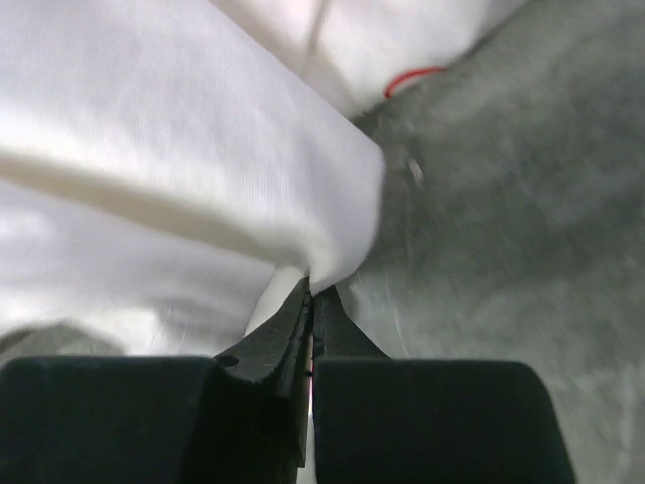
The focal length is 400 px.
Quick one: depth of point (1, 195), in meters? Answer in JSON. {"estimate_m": 0.138}
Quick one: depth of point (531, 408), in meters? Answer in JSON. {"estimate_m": 0.031}
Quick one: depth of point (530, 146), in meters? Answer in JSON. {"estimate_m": 0.132}
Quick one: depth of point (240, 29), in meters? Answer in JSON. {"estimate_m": 0.134}
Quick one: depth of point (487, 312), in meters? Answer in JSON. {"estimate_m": 0.154}
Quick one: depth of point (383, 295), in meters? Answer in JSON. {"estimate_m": 0.162}
